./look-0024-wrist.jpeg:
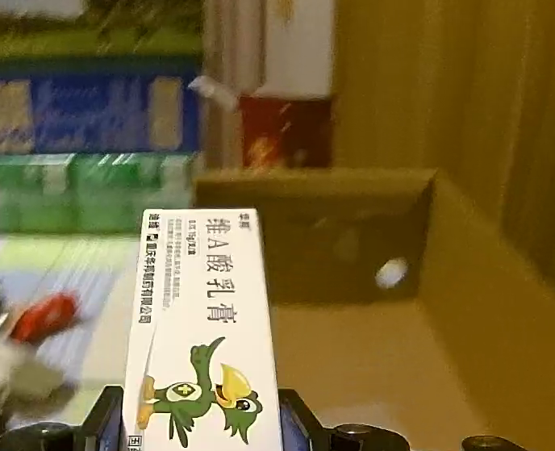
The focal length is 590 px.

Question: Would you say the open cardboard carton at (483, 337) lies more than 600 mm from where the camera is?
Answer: no

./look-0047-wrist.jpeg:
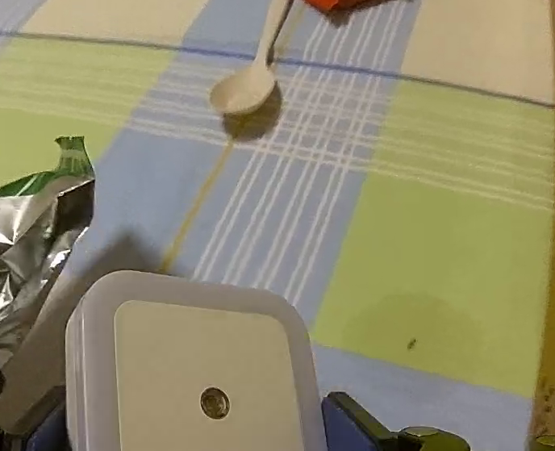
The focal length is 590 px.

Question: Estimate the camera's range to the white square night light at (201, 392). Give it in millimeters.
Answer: 122 mm

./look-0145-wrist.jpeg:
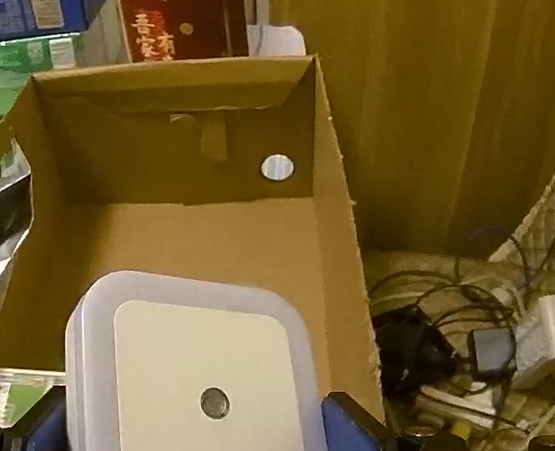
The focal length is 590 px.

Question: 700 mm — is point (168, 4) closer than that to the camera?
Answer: yes

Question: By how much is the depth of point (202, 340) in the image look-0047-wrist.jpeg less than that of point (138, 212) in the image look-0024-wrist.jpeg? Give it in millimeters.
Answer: 509 mm

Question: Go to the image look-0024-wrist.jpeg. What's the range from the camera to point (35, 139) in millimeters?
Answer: 603 mm

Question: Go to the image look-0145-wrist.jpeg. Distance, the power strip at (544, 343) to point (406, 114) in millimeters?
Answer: 371 mm

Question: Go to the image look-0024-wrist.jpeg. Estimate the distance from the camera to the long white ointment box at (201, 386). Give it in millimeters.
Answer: 126 mm

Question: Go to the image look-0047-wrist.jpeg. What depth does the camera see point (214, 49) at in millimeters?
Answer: 369 mm

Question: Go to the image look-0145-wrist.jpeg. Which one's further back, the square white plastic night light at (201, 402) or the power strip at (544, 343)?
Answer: the power strip

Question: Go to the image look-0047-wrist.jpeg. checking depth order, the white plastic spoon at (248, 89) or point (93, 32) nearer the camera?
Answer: the white plastic spoon at (248, 89)

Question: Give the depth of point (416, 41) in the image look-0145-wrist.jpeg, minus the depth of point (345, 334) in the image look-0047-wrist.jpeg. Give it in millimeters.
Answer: 509 mm

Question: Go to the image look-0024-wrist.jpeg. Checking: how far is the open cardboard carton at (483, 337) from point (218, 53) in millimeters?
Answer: 1298 mm

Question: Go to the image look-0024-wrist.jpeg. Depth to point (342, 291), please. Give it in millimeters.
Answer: 537 mm

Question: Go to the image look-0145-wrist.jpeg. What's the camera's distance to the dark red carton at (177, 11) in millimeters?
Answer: 488 mm

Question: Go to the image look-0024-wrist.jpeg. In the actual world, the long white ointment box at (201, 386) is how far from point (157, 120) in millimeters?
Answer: 511 mm

